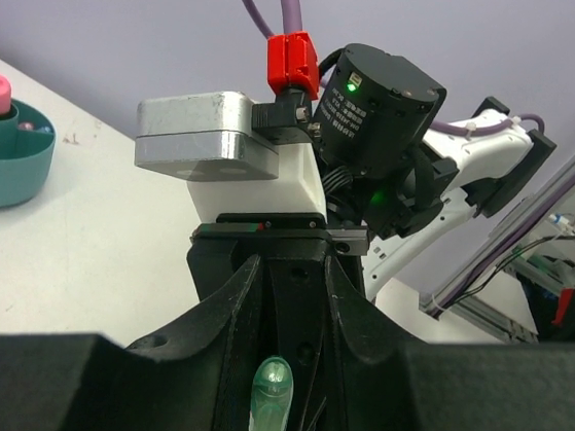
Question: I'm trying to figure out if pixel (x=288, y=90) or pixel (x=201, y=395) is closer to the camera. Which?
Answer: pixel (x=201, y=395)

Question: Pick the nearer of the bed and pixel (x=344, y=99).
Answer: I can't find the bed in this picture.

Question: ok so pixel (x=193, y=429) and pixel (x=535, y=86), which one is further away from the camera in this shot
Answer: pixel (x=535, y=86)

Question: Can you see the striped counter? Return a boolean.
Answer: false

